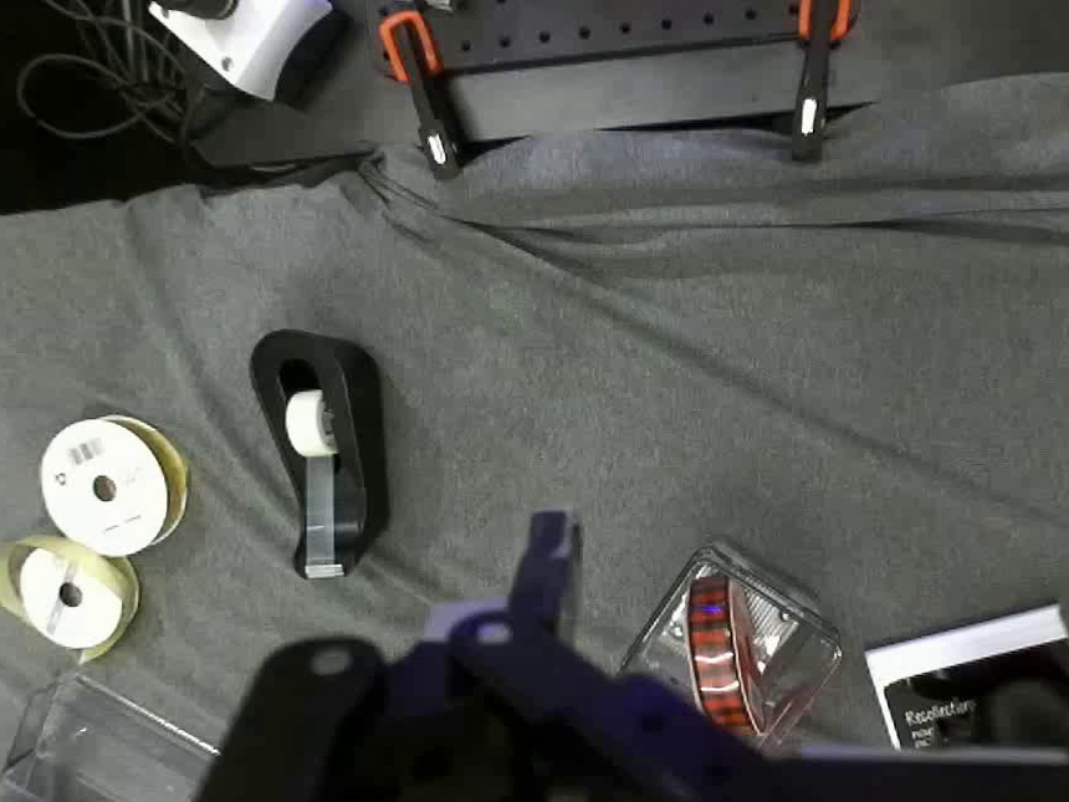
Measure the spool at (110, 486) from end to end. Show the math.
Physical span ≈ 10.9 cm
Edges: (41, 486), (187, 486)
Span in the image = 187 - 41 = 146 px
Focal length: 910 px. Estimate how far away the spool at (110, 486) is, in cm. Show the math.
Depth = focal length × physical span / span in the image = 910 × 10.9 / 146 = 67.9 cm
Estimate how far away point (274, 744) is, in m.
0.09
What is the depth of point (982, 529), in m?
0.60
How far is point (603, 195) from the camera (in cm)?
58.2
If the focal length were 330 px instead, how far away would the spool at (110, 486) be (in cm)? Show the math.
Depth = focal length × physical span / span in the image = 330 × 10.9 / 146 = 24.6 cm
